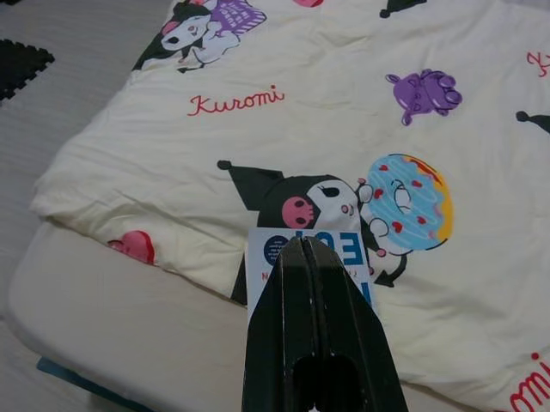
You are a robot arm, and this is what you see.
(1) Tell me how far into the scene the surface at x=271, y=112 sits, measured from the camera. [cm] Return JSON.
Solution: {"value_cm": 51.1}
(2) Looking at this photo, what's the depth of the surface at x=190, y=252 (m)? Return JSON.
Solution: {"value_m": 0.423}
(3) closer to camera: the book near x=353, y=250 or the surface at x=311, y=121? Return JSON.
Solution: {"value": "book near x=353, y=250"}
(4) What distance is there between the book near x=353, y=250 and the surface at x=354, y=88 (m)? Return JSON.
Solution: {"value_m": 0.263}
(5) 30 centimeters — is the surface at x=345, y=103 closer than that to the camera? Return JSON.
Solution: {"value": false}
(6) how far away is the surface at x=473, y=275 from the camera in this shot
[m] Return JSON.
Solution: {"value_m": 0.396}
